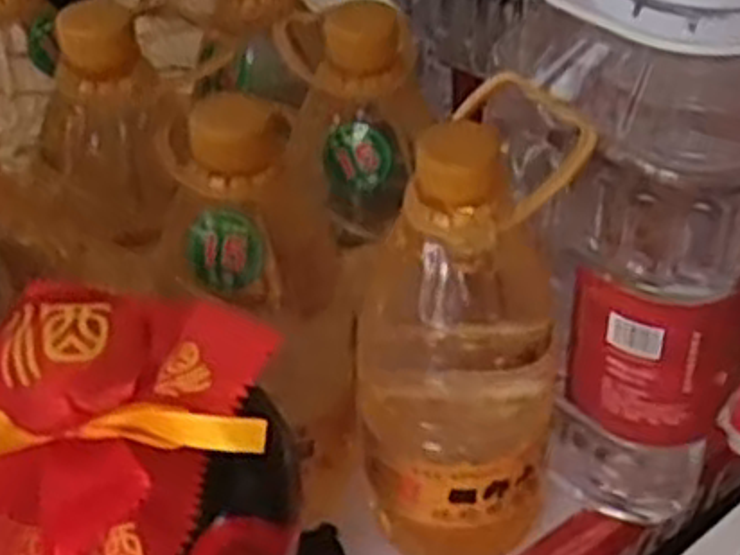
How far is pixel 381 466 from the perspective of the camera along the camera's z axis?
0.523m

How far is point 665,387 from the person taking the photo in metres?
0.500

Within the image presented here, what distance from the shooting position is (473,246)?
0.450 metres

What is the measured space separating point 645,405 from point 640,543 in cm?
13.8

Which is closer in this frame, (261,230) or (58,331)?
(58,331)

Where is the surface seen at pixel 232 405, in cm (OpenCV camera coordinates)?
(-4.4, 4.2, 38.7)

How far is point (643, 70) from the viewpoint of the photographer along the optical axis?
446mm

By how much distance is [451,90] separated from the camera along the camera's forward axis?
0.614 m

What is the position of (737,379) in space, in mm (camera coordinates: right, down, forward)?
(169, 47, 516)

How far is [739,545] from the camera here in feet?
1.439

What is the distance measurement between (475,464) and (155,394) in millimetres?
165

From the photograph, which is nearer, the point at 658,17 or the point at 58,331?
the point at 58,331

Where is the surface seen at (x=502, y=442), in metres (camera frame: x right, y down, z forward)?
(0.058, 0.072, 0.496)

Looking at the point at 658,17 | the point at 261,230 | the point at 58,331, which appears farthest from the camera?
the point at 261,230

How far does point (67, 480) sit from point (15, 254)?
126mm

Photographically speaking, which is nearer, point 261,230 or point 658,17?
point 658,17

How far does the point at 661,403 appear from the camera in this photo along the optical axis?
50.6 centimetres

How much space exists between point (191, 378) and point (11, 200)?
0.434 ft

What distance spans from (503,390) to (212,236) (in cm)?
13.3

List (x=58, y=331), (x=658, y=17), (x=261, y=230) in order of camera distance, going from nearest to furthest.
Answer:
(x=58, y=331)
(x=658, y=17)
(x=261, y=230)

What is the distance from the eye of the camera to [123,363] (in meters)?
0.392

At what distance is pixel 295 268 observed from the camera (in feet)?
1.620

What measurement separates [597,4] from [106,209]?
241 millimetres
